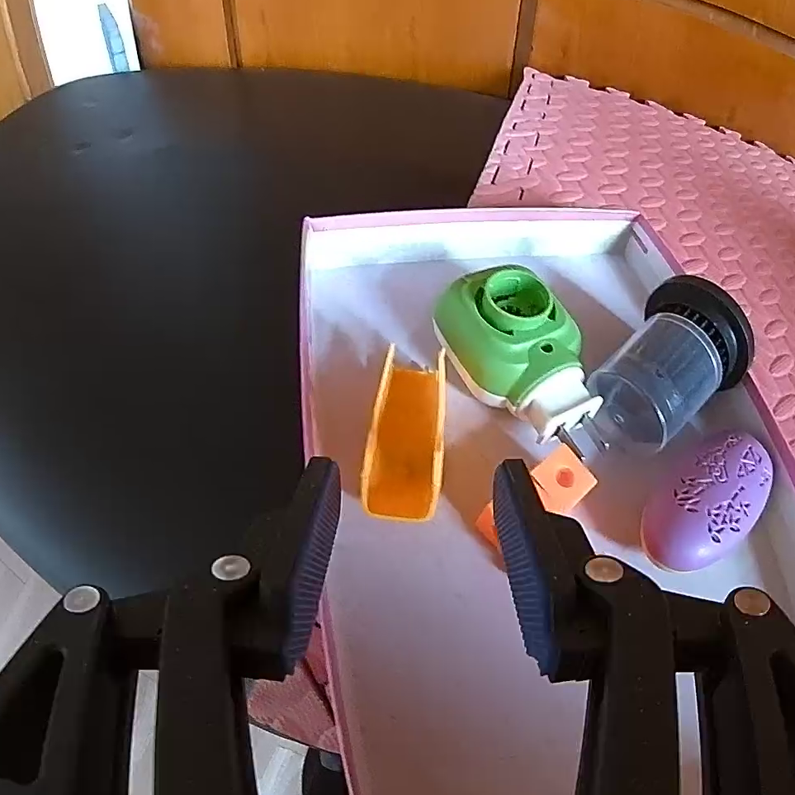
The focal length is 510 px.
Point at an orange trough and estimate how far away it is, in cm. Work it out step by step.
Pixel: (406, 443)
Opposite edges: (367, 430), (444, 437)
Size in pixels = √((444 - 367)² + (437 - 430)²) = 77 px
Real size ≈ 2.6 cm
Depth = focal length × real size / size in pixels = 510 × 2.6 / 77 = 17.2 cm
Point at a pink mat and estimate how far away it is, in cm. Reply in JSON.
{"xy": [749, 224], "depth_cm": 33.7}
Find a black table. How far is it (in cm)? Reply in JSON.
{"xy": [88, 257], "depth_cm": 32.8}
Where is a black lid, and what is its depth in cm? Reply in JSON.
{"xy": [735, 333], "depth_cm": 18.3}
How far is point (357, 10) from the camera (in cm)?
50.8
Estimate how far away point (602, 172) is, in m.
0.356
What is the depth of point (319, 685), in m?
0.139
